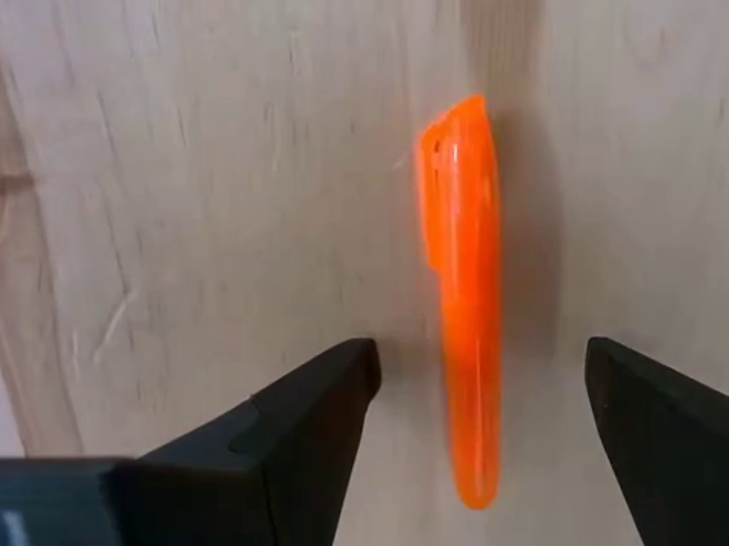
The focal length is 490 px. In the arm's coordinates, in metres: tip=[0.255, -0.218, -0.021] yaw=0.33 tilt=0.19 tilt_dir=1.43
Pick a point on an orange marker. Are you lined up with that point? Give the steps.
Orange marker: at (463, 288)
Where the gripper would land: (484, 363)
Gap right in the image ≈ -0.008 m
Gap up in the image ≈ 0.022 m
Image right, in the arm's axes = (cos(yaw), sin(yaw)) = (cos(0.33), sin(0.33)) = (0.946, 0.324)
Image up, in the arm's axes = (-sin(yaw), cos(yaw)) = (-0.324, 0.946)
Move = gap right · image right + gap up · image up = -0.008 · (0.946, 0.324) + 0.022 · (-0.324, 0.946) = (-0.015, 0.018) m
Goal = tip + move = (0.255, -0.218) + (-0.015, 0.018) = (0.240, -0.200) m
Distance to move = √((-0.015)² + 0.018²) = 0.023 m
Lined up (within 0.02 m)? 0.023 ≥ 0.02, so no
